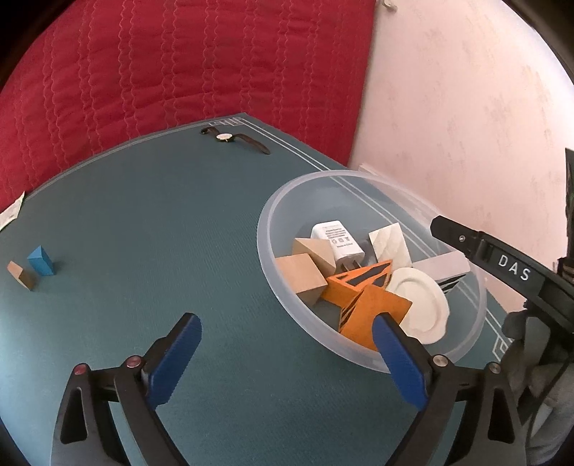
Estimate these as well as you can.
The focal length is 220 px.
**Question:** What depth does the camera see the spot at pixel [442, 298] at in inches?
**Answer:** roughly 5.8 inches

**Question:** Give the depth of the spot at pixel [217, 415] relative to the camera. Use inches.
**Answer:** roughly 4.0 inches

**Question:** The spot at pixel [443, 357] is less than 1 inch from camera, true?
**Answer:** no

